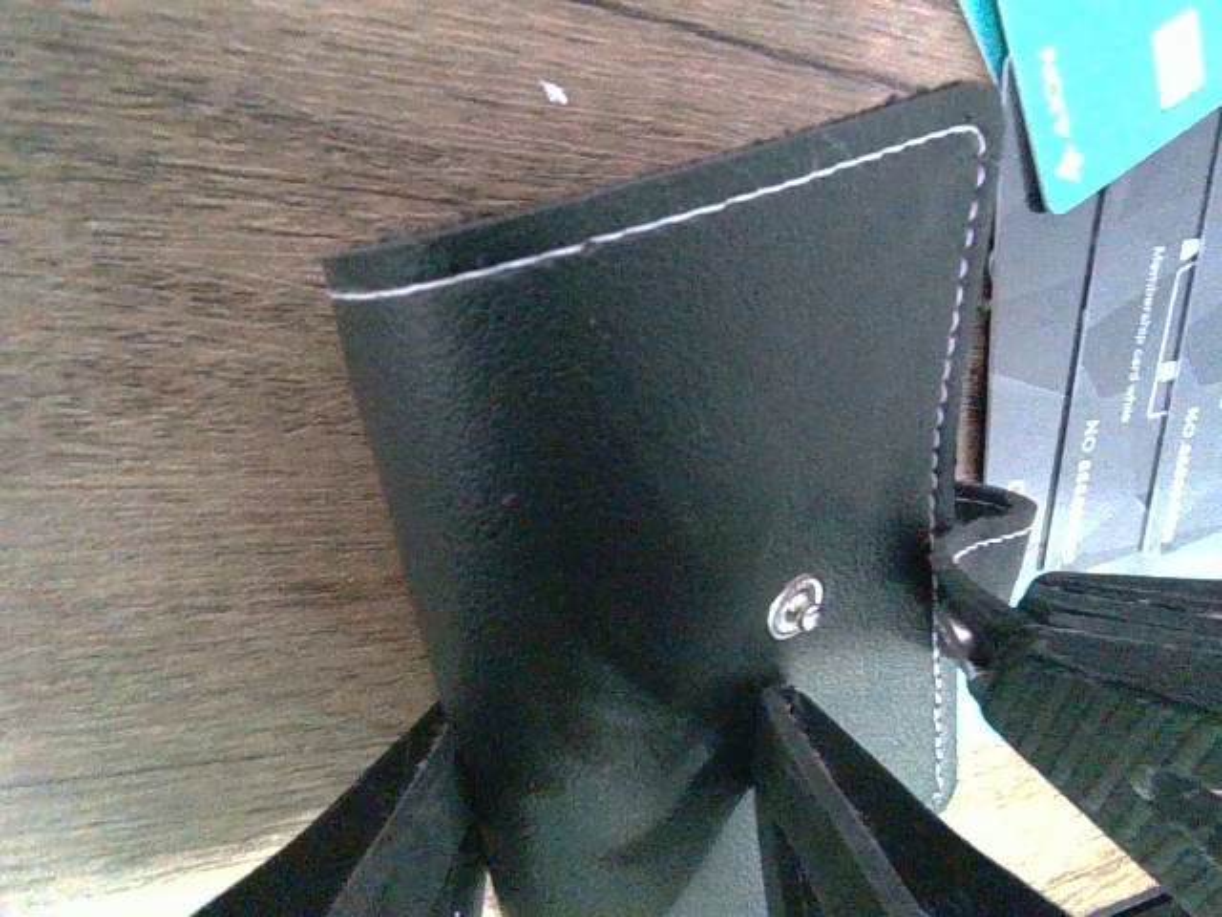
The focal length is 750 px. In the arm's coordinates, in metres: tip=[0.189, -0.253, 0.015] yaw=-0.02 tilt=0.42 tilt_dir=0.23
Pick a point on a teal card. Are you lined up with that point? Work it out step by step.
Teal card: pixel (1114, 75)
Spot straight below the gripper: (623, 737)
Gap right in the image ≈ 0.076 m
Gap up in the image ≈ 0.081 m
Image right, in the arm's axes = (cos(yaw), sin(yaw)) = (cos(-0.02), sin(-0.02)) = (1.000, -0.020)
Image up, in the arm's axes = (-sin(yaw), cos(yaw)) = (0.020, 1.000)
Move = gap right × image right + gap up × image up = 0.076 × (1.000, -0.020) + 0.081 × (0.020, 1.000) = (0.078, 0.079) m
Goal = tip + move = (0.189, -0.253) + (0.078, 0.079) = (0.267, -0.174) m
Distance to move = √(0.078² + 0.079²) = 0.111 m
Lined up (within 0.02 m)? 0.111 ≥ 0.02, so no
